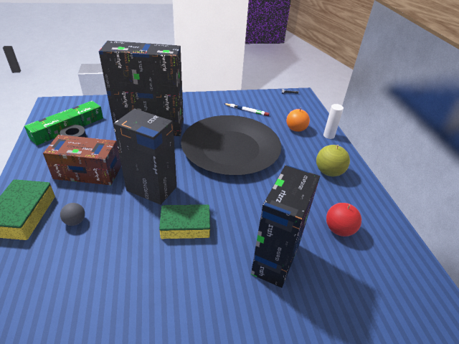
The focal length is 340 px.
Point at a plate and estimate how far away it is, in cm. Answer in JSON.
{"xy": [231, 145], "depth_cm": 86.7}
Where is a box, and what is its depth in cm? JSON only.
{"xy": [147, 155], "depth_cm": 62.9}
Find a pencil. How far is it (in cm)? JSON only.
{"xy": [248, 110], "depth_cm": 99.6}
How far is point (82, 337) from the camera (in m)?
0.500
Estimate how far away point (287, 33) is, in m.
4.228
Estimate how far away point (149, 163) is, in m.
0.640
